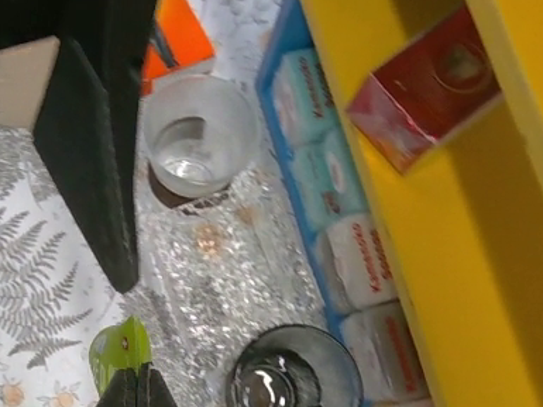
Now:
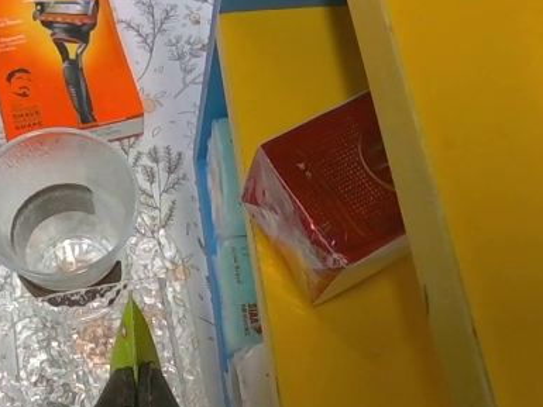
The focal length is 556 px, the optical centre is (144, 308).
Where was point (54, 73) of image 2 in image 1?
hidden
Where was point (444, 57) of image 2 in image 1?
[524, 20]
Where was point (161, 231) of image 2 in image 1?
hidden
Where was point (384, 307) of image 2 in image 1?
[447, 171]
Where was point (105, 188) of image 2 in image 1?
[220, 120]
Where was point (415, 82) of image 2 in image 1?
[512, 35]
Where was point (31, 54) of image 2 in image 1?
hidden
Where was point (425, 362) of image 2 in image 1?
[477, 203]
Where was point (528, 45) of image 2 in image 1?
out of view
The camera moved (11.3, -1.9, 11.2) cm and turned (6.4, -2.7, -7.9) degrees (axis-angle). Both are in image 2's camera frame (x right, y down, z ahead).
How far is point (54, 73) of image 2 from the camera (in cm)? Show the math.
In image 1: hidden, so can't triangulate
Depth by eye ≈ 40.6 cm
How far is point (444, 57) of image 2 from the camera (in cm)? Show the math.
In image 1: (524, 20)
Lens distortion: too large to triangulate
Depth by eye ≈ 10.2 cm
